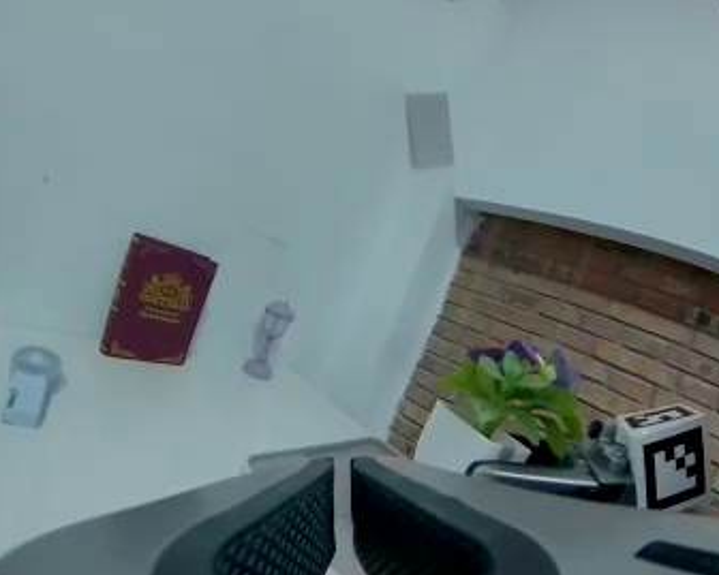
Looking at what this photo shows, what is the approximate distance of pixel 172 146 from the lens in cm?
51.3

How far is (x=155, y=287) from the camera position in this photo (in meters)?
0.512

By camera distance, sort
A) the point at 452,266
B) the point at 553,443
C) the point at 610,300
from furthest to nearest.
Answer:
the point at 452,266, the point at 610,300, the point at 553,443

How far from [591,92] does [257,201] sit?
964 mm

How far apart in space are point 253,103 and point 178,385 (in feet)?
1.881

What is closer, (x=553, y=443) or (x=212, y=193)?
(x=553, y=443)

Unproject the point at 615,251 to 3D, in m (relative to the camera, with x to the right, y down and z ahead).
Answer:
(0.714, -0.108, 0.784)

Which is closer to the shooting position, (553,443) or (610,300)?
(553,443)

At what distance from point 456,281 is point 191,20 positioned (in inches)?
38.63

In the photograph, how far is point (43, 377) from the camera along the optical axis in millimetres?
284

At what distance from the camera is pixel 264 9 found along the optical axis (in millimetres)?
536

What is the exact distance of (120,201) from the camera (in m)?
0.476

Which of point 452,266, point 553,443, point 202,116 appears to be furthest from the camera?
point 452,266

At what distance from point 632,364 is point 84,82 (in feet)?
4.256

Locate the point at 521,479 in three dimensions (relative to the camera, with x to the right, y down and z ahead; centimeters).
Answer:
(11.1, 12.8, 18.7)

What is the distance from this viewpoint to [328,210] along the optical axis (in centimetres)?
81.9

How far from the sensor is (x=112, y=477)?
255mm

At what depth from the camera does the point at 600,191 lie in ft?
2.308

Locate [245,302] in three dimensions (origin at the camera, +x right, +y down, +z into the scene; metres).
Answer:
(-0.266, 0.034, 0.721)

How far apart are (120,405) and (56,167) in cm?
39.6

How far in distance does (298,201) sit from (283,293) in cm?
23.0

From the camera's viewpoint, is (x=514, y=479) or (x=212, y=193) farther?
(x=212, y=193)

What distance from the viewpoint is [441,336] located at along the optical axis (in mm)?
1027
